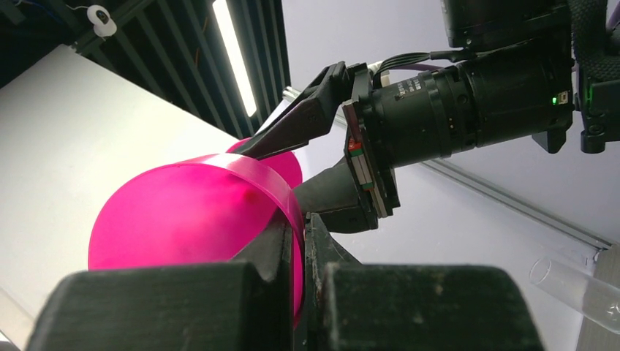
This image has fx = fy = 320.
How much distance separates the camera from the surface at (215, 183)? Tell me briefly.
Seen from the camera, the surface at (215, 183) lies at a depth of 5.7 inches.

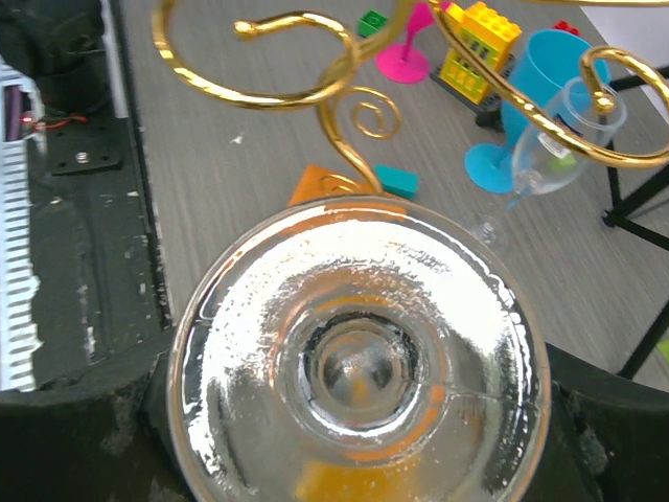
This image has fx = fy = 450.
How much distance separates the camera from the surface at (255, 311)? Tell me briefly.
Seen from the camera, the surface at (255, 311) lies at a depth of 2.8 inches.

